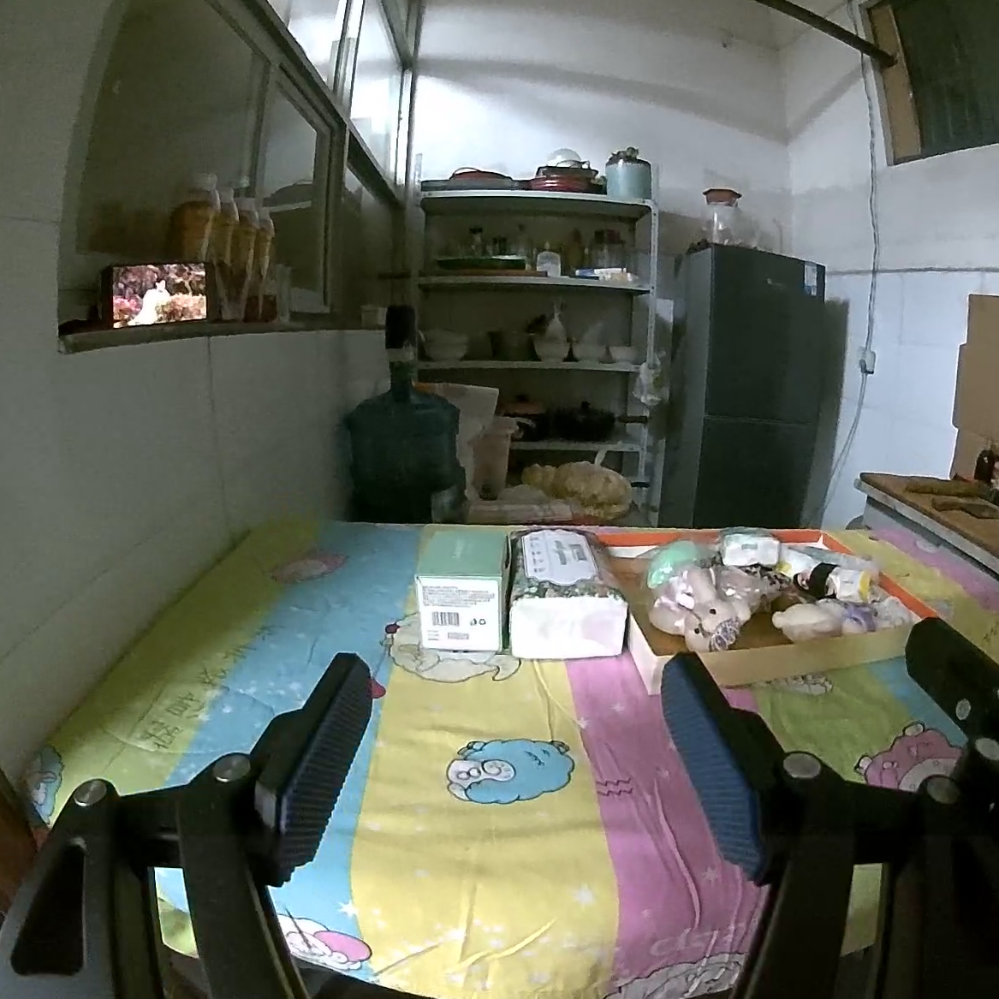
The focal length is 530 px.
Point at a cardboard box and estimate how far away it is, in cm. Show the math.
Position in the image: (460, 572)
Endpoints: (415, 586), (505, 591)
Apparent size = √((505 − 415)² + (591 − 586)²) = 90 px
Real size ≈ 6.6 cm
Depth = focal length × real size ÷ apparent size = 530 × 6.6 ÷ 90 = 38.9 cm
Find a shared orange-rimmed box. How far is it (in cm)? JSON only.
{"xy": [764, 657], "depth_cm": 34.1}
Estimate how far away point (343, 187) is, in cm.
116.2
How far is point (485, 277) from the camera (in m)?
1.95
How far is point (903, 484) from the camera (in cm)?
117.0
